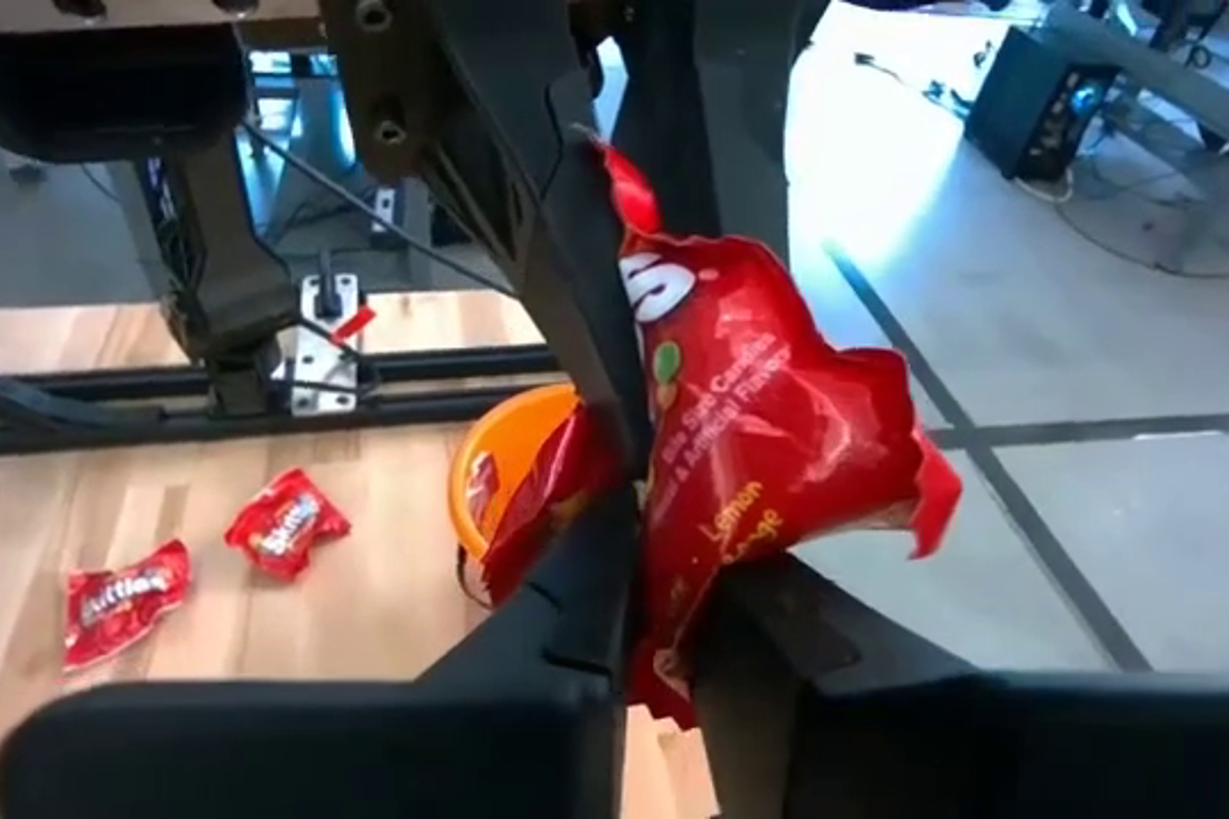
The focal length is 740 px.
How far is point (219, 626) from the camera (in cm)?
48.7
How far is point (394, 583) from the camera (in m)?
0.52
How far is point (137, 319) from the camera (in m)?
0.69
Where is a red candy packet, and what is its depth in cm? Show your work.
Location: (117, 599)
Opposite edges: (113, 571), (136, 641)
Span in pixels = sqrt((136 - 113)^2 + (641 - 571)^2) = 74 px
Actual span ≈ 4.8 cm
Distance from the camera = focal length * actual span / span in pixels = 740 * 4.8 / 74 = 48.0 cm
